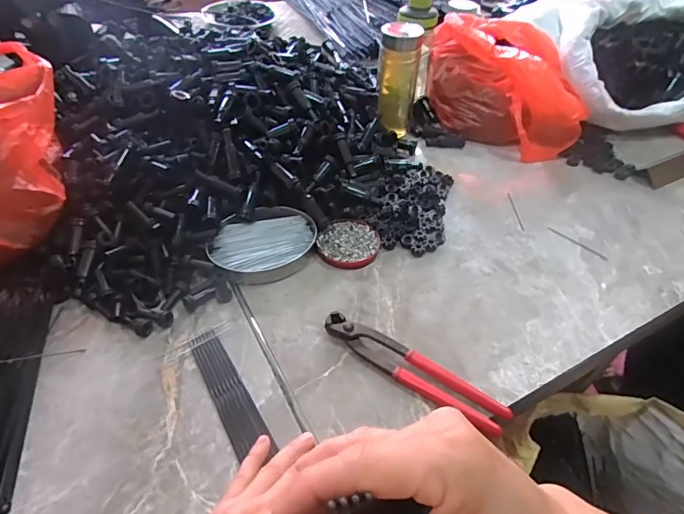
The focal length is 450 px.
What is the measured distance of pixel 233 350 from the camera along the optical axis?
1.532ft

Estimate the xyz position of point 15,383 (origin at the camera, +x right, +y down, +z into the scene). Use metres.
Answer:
(-0.303, 0.117, 0.414)

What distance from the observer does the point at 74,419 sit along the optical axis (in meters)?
0.41

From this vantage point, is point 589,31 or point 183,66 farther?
point 589,31

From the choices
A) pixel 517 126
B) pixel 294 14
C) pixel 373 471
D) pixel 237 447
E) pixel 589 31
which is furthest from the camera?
pixel 294 14

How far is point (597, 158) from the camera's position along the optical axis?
740mm

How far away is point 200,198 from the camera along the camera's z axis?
0.56m

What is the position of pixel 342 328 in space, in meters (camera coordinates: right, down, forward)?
(0.000, 0.076, 0.475)

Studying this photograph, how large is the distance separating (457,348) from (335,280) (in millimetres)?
161

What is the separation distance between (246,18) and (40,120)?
2.177 ft

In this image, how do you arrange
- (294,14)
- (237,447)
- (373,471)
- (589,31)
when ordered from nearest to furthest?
(373,471) → (237,447) → (589,31) → (294,14)

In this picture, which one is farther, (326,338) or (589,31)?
(589,31)

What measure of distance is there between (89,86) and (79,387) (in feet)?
1.44

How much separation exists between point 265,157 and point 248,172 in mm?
31

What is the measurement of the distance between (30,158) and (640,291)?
0.74m

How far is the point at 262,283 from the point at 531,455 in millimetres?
411

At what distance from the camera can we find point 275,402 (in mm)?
429

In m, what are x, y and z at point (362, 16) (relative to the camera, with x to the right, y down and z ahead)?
(0.048, -0.562, 1.046)

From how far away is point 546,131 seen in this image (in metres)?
0.74

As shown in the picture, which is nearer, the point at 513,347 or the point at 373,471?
the point at 373,471

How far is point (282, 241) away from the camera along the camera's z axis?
56.7 cm

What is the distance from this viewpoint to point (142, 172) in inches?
21.49

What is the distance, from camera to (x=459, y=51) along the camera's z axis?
781 mm
